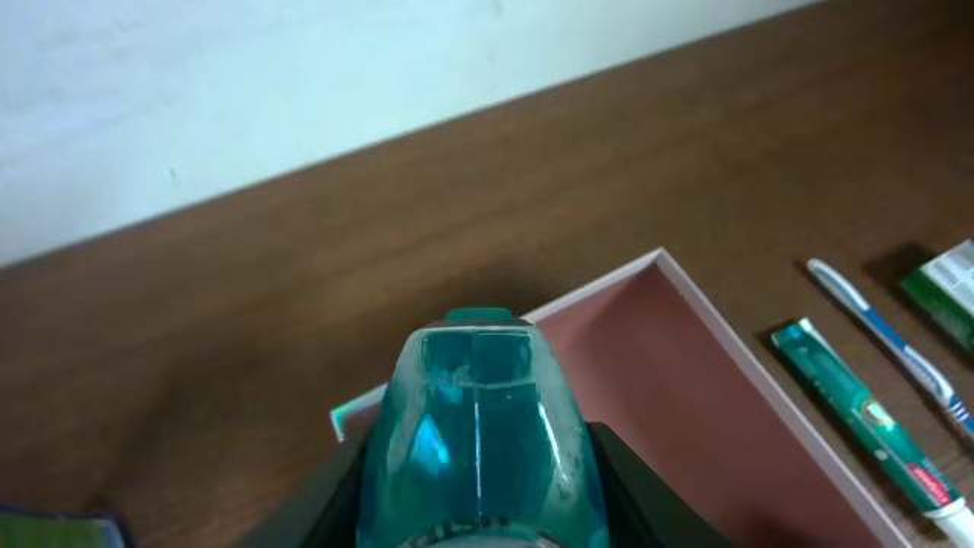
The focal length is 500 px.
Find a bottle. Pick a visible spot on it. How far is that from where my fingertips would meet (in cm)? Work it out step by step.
Where the fingertips would meet: pixel (483, 449), depth ≈ 9.5 cm
Bottle: pixel (481, 472), depth ≈ 6.6 cm
Forward = object depth − fingertip depth = 6.6 − 9.5 = -2.9 cm
Right of the fingertips ≈ 0.0 cm
Down from the fingertips ≈ -0.7 cm
Distance = √(forward² + right² + down²) = √((-2.9)² + 0.0² + (-0.7)²) = 3.0 cm
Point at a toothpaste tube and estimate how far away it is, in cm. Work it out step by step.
Location: (910, 471)
Edges: (864, 447), (893, 422)
Apparent size = √((893 − 864)² + (447 − 422)²) = 38 px
Real size ≈ 2.2 cm
Distance = focal length × real size ÷ apparent size = 500 × 2.2 ÷ 38 = 28.9 cm
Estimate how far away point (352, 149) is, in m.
0.43
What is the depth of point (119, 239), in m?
0.38
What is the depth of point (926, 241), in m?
0.39
